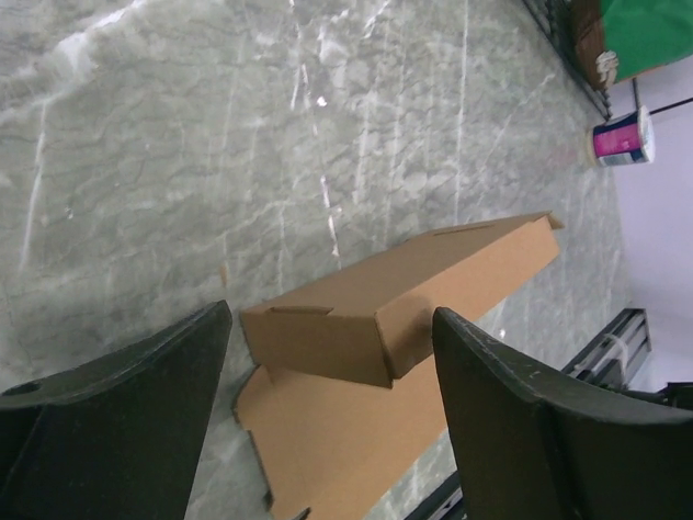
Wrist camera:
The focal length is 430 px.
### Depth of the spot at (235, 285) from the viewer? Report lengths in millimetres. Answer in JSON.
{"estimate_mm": 196}

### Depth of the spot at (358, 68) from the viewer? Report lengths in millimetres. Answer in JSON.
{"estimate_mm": 265}

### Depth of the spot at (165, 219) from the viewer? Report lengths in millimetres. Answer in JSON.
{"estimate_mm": 176}

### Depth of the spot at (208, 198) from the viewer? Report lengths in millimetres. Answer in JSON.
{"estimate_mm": 190}

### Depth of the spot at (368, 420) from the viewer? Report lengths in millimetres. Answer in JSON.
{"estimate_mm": 244}

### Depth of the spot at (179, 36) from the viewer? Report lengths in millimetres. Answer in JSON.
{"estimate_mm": 186}

